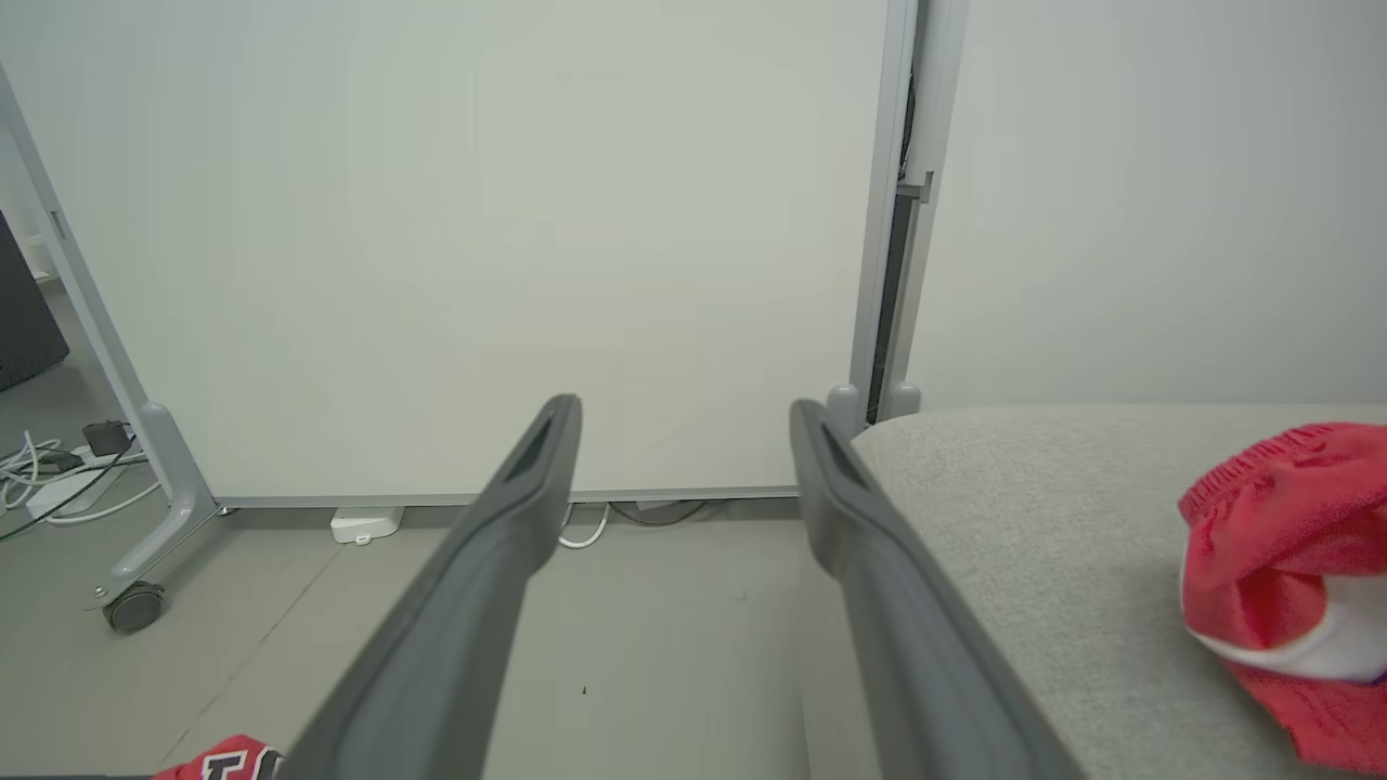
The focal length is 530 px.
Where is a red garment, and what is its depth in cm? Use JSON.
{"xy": [1264, 592], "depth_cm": 16.9}
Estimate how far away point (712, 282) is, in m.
0.64
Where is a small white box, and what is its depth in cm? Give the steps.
Location: (368, 523)
Opposite edges: (331, 526), (399, 525)
Apparent size = √((399 - 331)² + (526 - 525)²) = 68 px
Real size ≈ 10.0 cm
Depth = focal length · real size / apparent size = 530 · 10.0 / 68 = 77.9 cm
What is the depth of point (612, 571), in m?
0.74
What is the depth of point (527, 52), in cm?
52.9
